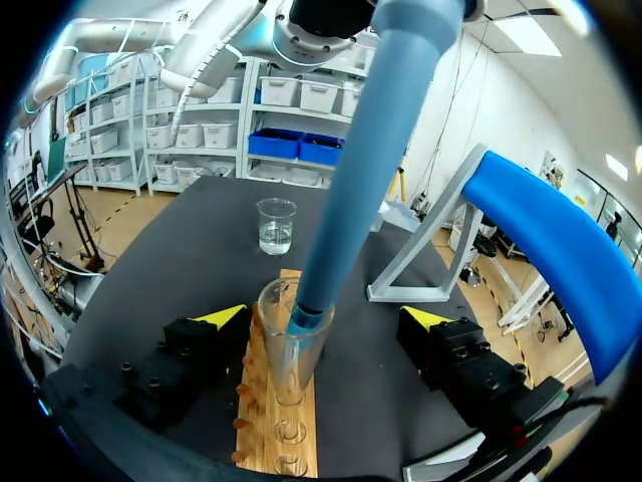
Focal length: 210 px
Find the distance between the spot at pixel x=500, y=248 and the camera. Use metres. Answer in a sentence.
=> Its depth is about 2.35 meters.
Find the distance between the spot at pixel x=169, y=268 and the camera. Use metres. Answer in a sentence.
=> Its depth is about 0.28 meters.
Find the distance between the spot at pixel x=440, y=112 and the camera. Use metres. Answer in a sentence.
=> Its depth is about 1.86 meters.
